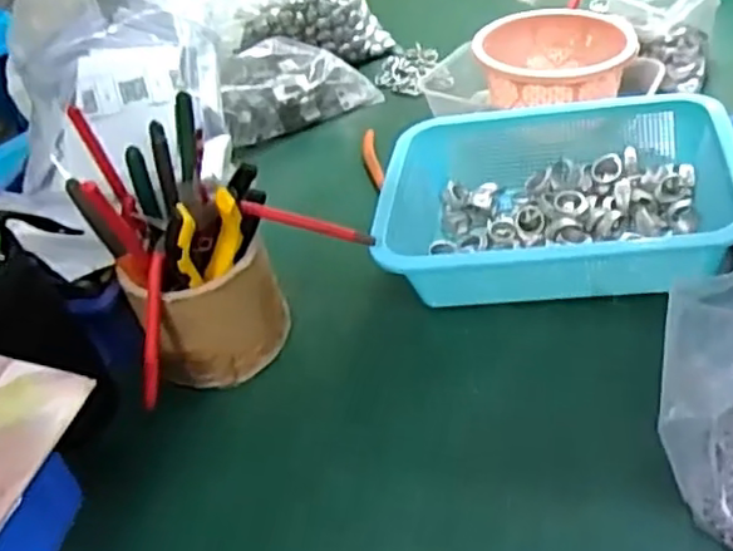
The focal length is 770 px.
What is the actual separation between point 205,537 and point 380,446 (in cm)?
11.9

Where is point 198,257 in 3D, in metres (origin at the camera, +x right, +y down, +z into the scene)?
(-0.110, -0.013, 0.532)

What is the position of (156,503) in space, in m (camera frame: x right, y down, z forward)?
(-0.128, 0.139, 0.513)

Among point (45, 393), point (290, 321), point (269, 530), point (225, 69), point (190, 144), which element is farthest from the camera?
point (225, 69)

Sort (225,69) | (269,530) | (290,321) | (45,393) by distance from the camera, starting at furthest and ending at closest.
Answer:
(225,69)
(290,321)
(269,530)
(45,393)

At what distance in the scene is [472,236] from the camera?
637 mm

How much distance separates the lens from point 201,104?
61.8cm

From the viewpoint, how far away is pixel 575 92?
2.126 feet

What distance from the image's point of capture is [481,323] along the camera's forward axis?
2.006 feet

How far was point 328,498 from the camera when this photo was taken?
19.99 inches

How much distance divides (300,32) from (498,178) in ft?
1.015

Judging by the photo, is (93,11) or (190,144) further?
(93,11)

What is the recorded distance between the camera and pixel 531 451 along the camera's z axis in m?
0.520

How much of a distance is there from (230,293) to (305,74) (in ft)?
1.134

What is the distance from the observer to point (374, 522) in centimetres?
48.5

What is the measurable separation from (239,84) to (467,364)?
1.304 ft

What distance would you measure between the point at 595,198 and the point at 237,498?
1.131ft

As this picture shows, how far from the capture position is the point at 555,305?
0.610 m

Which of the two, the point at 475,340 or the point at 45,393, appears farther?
the point at 475,340

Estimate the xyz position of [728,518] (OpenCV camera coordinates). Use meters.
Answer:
(0.199, 0.134, 0.420)

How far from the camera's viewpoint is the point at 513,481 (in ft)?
1.636

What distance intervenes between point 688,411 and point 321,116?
0.535 meters

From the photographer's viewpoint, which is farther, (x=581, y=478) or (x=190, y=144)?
(x=190, y=144)
